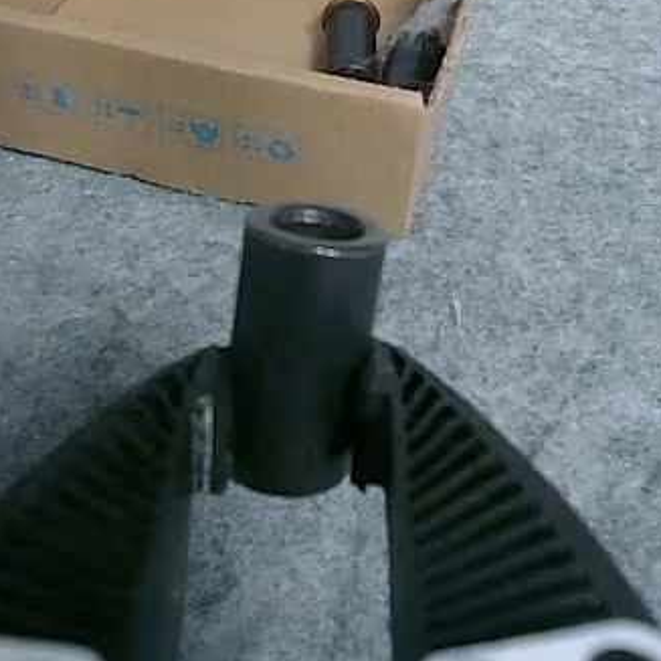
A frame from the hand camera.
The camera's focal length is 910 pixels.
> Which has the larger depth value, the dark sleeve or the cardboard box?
cardboard box
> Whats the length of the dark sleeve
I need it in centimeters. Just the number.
3.8
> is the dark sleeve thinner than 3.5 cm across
yes
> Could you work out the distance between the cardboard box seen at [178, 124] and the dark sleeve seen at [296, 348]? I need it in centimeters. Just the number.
15.7
